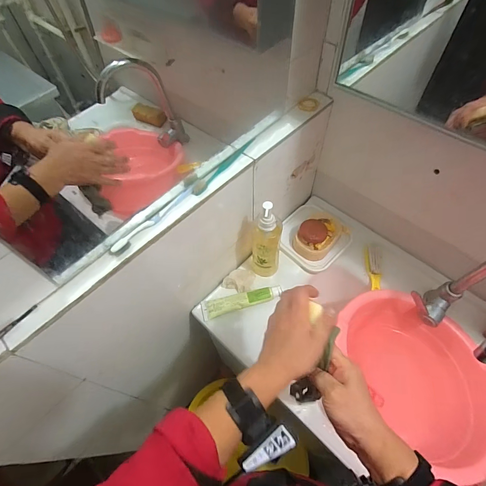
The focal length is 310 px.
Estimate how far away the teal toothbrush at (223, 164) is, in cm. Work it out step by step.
Edges: (194, 194), (253, 138)
Actual span across the view ≈ 14.4 cm
Apparent span = √((253 − 194)² + (194 − 138)²) = 81 px
Distance = focal length × actual span / apparent span = 310 × 14.4 / 81 = 55.1 cm
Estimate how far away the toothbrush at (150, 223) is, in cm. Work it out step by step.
Edges: (110, 253), (192, 188)
Actual span across the view ≈ 16.1 cm
Apparent span = √((192 − 110)² + (253 − 188)²) = 105 px
Distance = focal length × actual span / apparent span = 310 × 16.1 / 105 = 47.5 cm
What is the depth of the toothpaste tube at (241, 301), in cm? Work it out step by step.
Edges: (201, 311), (280, 293)
Actual span across the view ≈ 18.6 cm
Apparent span = √((280 − 201)² + (311 − 293)²) = 81 px
Distance = focal length × actual span / apparent span = 310 × 18.6 / 81 = 71.2 cm
